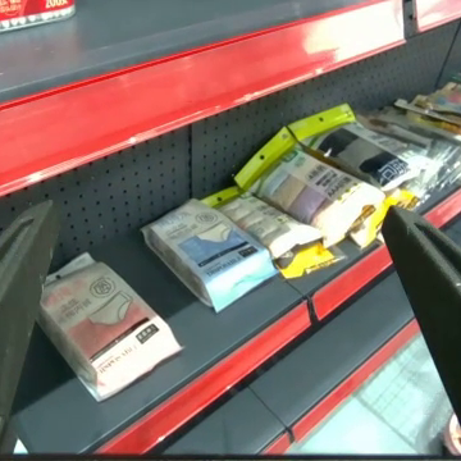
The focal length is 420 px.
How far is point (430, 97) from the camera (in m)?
1.061
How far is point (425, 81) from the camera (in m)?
1.111
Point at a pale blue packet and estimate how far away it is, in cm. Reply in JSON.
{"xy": [213, 255], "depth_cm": 65.3}
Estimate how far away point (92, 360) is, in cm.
53.7
